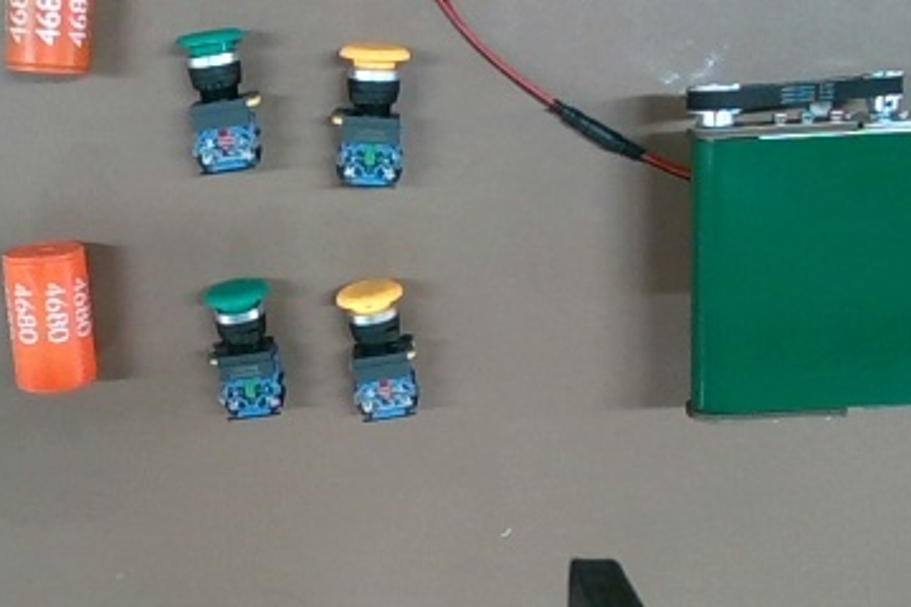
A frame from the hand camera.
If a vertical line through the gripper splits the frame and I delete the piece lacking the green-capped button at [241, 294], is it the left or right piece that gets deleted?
Right
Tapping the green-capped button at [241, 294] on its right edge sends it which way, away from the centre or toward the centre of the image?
Away from the centre
